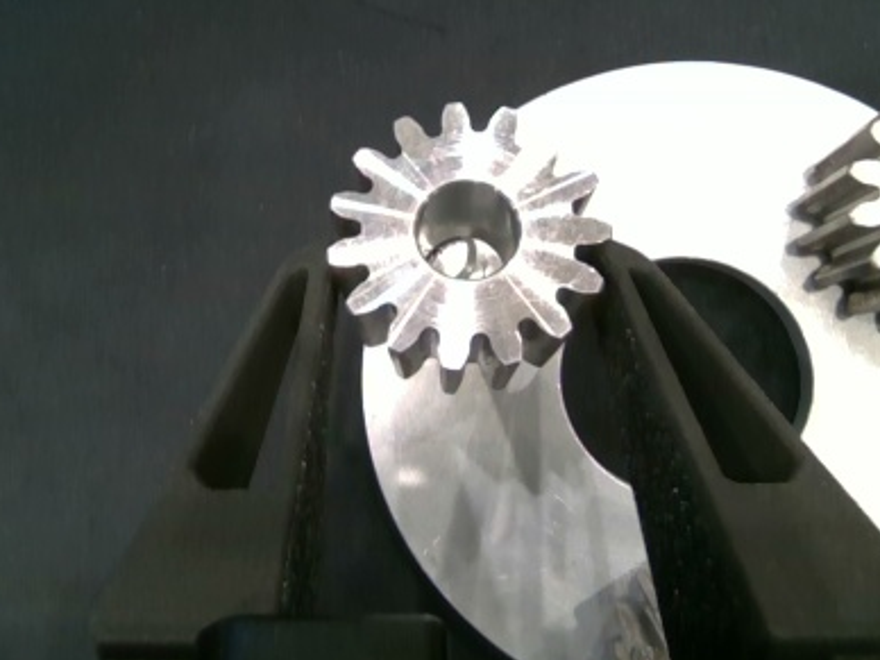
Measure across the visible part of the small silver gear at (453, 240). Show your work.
True size ≈ 4.0 cm
Edges: (354, 160), (566, 330)
Size in pixels = √((566 − 354)² + (330 − 160)²) = 272 px
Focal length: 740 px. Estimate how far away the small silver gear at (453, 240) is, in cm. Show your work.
Depth = focal length × true size / size in pixels = 740 × 4.0 / 272 = 10.9 cm
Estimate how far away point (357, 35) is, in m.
0.19
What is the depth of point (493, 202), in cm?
11.0
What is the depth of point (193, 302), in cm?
18.5
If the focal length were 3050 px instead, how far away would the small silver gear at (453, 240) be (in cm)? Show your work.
Depth = focal length × true size / size in pixels = 3050 × 4.0 / 272 = 44.9 cm
